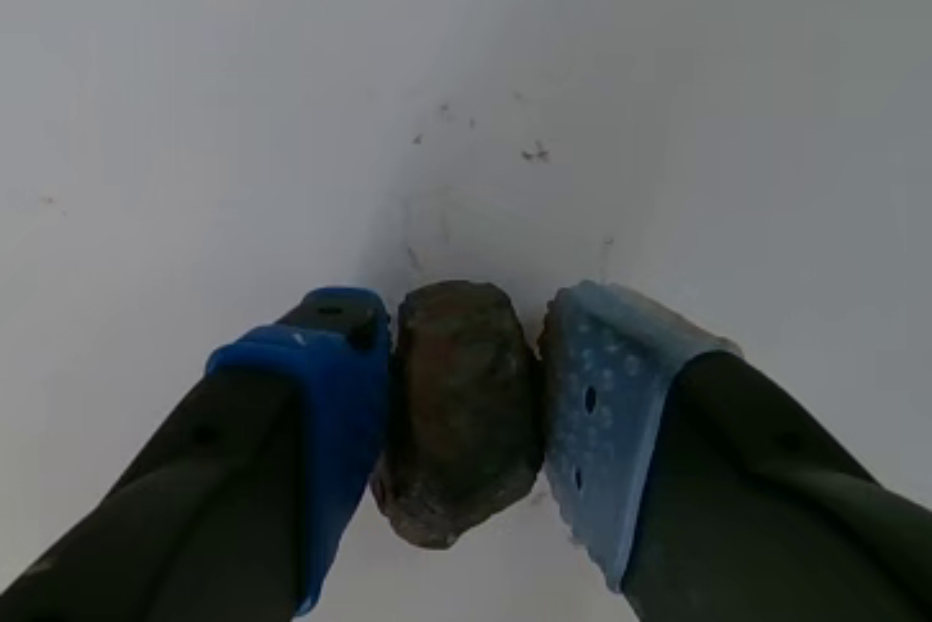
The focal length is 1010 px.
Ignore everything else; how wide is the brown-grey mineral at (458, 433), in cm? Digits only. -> 1.9
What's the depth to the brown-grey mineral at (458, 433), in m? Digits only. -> 0.119
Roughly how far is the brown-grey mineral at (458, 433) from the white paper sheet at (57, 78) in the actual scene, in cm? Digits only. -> 6.0
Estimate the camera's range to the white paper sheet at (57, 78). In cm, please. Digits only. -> 11.1
